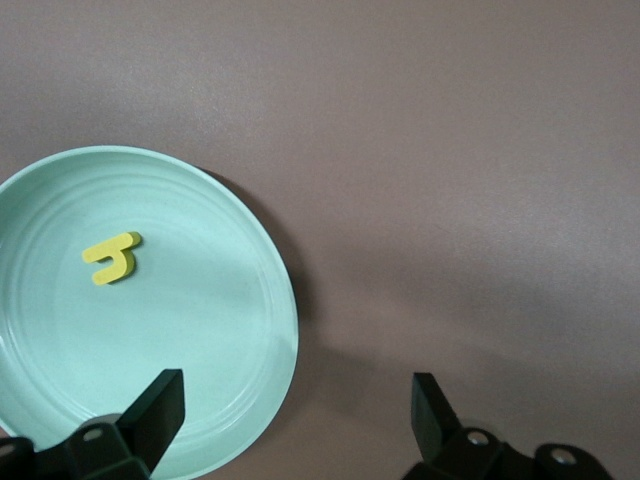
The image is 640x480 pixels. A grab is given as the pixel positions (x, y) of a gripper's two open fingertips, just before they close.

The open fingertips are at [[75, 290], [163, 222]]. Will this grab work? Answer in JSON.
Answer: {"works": true}

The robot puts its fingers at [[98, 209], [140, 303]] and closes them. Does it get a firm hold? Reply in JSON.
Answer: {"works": true}

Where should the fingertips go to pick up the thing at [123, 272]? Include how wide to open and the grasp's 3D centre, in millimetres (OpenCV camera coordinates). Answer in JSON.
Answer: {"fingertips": [[102, 222], [134, 291]], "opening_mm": 46, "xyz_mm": [-123, 8, 232]}

